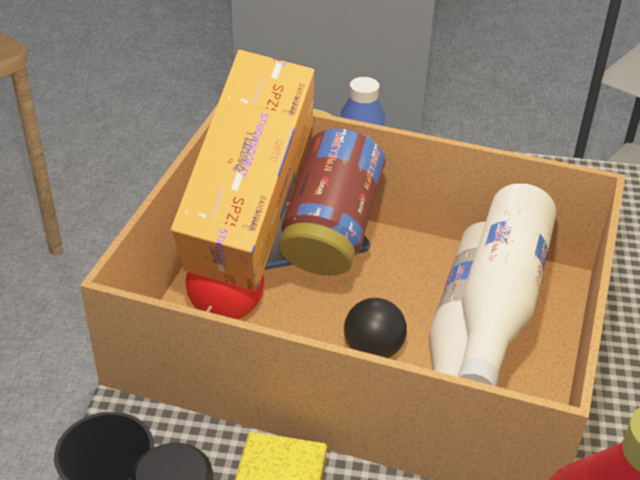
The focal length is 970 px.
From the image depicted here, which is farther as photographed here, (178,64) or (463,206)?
(178,64)

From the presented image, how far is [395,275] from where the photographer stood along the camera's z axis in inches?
37.70

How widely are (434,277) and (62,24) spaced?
6.600ft

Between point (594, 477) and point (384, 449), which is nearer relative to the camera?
point (594, 477)

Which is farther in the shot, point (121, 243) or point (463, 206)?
point (463, 206)

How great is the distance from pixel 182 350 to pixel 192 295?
4.02 inches

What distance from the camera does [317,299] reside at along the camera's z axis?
930 mm

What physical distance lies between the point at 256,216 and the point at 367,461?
22.1 centimetres

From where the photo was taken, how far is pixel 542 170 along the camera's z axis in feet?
3.00

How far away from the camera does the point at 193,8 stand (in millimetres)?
2763

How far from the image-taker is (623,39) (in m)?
2.68

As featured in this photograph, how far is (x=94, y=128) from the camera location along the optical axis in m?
2.30

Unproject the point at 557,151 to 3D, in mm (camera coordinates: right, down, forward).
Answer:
(557, -208, 2267)

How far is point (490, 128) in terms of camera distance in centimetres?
233.3

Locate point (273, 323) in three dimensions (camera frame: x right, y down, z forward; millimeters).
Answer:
(-44, 78, 904)

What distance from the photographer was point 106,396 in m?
0.84

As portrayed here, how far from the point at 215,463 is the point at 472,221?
36.6cm
